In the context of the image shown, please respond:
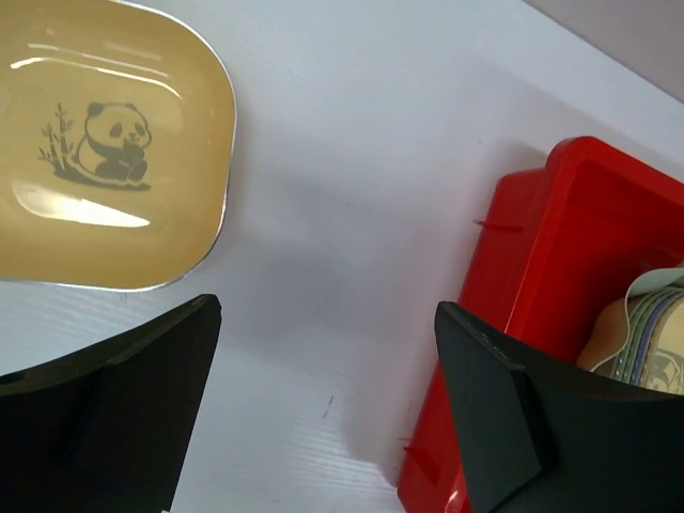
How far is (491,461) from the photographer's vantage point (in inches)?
3.67

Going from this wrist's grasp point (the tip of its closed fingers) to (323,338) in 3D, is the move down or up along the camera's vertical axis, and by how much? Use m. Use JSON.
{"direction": "down", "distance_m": 0.037}

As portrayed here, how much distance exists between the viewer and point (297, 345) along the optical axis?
0.933 ft

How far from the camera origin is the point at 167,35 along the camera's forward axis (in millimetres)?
213

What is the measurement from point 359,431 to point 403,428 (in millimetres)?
35

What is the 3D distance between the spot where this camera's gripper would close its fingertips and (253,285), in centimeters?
13.2

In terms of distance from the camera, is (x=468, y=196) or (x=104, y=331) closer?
(x=104, y=331)

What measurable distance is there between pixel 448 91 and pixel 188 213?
0.194 metres

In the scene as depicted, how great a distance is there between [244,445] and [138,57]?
24.4 cm

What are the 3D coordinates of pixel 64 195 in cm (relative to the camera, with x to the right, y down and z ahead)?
(-15.5, -3.6, 23.2)

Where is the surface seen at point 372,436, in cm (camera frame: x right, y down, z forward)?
(2.2, 13.0, 30.9)

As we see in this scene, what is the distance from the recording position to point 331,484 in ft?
0.998

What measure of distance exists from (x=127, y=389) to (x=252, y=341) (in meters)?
0.189

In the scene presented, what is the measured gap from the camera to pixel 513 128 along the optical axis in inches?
12.26

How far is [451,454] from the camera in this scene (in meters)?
0.256

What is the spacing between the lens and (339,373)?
11.62 inches

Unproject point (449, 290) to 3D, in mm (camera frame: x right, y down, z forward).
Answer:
(80, 22, 312)

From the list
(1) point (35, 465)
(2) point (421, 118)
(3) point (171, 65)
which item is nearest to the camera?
(1) point (35, 465)

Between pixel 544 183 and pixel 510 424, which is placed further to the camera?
pixel 544 183

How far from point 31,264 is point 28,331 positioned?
0.047 m

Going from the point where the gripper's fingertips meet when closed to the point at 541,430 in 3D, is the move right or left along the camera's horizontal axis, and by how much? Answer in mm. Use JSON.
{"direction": "right", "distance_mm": 39}

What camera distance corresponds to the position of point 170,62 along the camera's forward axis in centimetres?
22.2

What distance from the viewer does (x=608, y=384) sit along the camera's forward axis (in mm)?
75

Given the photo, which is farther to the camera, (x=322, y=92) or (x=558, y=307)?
(x=558, y=307)

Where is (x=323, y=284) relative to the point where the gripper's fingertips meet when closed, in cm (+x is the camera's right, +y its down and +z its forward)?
(-0.7, 0.0, 13.5)

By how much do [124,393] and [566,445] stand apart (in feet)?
0.273

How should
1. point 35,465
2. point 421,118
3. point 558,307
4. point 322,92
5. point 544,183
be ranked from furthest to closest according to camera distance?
1. point 558,307
2. point 421,118
3. point 322,92
4. point 544,183
5. point 35,465
